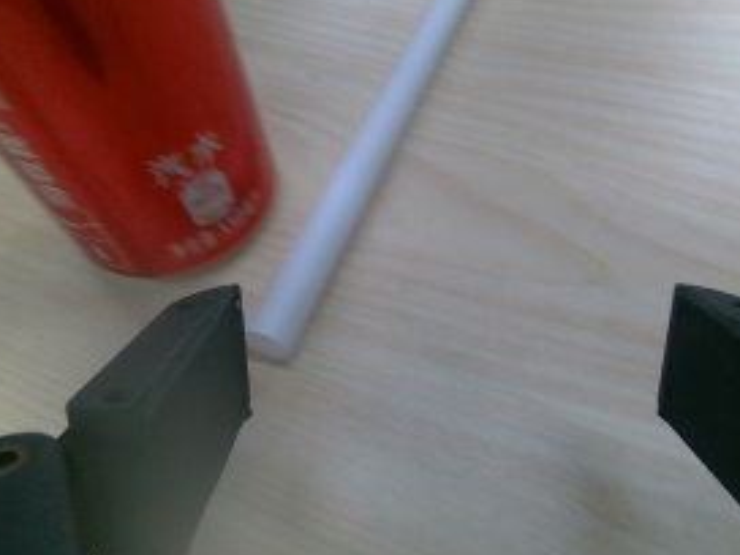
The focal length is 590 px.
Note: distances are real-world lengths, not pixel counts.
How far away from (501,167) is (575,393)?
7.0cm

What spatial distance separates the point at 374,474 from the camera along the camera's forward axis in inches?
4.93

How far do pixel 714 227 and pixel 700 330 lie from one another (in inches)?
3.23

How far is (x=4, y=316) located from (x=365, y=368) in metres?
0.096

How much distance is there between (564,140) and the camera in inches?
6.79

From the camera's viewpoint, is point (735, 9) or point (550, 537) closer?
point (550, 537)

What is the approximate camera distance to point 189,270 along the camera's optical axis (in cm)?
15.3

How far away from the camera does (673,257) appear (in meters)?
0.148

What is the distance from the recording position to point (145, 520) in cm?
6.8

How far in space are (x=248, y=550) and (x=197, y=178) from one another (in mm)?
80

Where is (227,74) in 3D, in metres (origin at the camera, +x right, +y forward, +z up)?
(-0.030, 0.129, 0.044)

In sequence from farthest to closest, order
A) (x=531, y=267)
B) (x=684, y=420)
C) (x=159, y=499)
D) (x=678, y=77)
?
1. (x=678, y=77)
2. (x=531, y=267)
3. (x=684, y=420)
4. (x=159, y=499)

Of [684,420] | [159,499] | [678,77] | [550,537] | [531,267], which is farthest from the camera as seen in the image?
[678,77]

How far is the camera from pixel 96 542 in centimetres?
6.8

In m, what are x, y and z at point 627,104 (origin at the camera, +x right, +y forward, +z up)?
(0.079, 0.178, 0.053)

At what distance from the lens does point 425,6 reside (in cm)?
21.4

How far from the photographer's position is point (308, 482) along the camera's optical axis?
0.126m

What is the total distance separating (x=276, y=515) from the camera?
12.3 centimetres

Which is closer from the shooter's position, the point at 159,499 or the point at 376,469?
the point at 159,499

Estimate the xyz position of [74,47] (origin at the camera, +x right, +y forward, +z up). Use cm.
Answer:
(-5.0, 10.2, 3.9)

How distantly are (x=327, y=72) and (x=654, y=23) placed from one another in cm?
11.3

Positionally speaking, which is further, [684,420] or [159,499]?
[684,420]

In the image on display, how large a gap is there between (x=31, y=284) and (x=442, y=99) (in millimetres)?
130
